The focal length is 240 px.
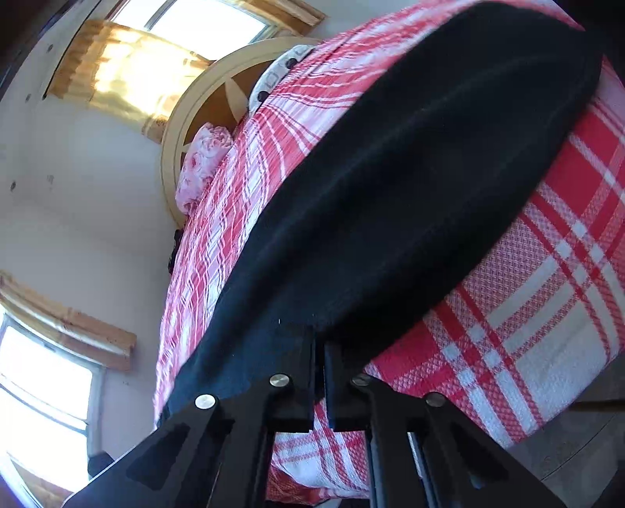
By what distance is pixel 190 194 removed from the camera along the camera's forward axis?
3.815 feet

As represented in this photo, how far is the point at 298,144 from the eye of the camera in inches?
11.74

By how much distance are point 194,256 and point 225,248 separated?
24.1cm

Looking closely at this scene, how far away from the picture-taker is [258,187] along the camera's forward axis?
0.360 meters

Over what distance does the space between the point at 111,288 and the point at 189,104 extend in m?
1.486

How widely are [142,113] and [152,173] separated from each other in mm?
501

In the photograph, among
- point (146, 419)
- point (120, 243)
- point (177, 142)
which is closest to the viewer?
point (146, 419)

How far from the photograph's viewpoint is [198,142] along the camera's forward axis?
1073mm

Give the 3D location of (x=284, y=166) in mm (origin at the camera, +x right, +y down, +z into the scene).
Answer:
(-42, -138, 301)

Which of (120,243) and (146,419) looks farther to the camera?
(120,243)

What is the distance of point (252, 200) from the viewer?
1.171 ft

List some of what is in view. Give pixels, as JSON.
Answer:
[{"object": "pants", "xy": [410, 188]}]

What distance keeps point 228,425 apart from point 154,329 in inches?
74.06

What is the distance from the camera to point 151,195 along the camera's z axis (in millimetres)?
1550

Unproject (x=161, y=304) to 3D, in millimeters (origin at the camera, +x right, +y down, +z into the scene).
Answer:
(-1270, 296, 1667)

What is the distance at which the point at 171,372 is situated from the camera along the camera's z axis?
1.391ft

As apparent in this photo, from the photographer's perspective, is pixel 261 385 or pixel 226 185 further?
pixel 226 185

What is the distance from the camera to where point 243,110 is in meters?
1.324
